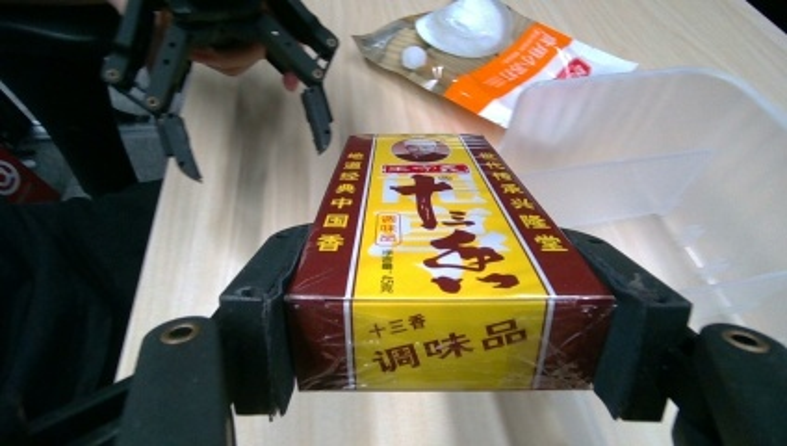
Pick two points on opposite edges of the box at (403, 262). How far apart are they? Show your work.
True span ≈ 5.3 cm
Endpoints: (301, 262), (583, 262)
Apparent span = 583 − 301 = 282 px
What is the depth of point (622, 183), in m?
0.244
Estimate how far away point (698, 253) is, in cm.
26.4
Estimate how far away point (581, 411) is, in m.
0.212
